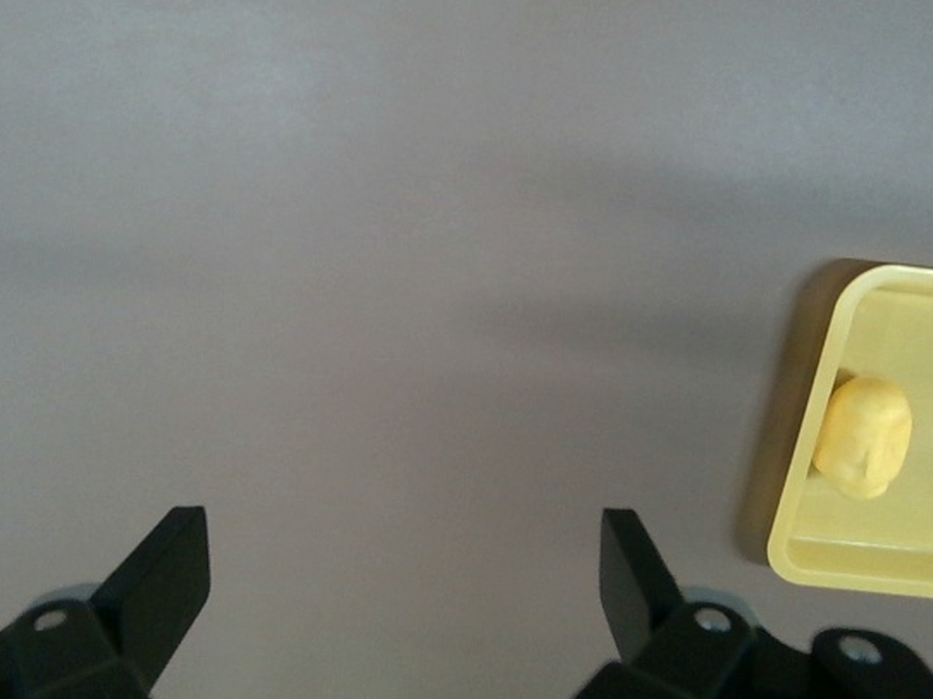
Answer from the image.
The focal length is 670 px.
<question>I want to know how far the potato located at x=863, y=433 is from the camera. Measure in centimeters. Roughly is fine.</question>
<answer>46</answer>
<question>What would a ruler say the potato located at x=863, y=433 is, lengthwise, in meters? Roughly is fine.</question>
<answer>0.09</answer>
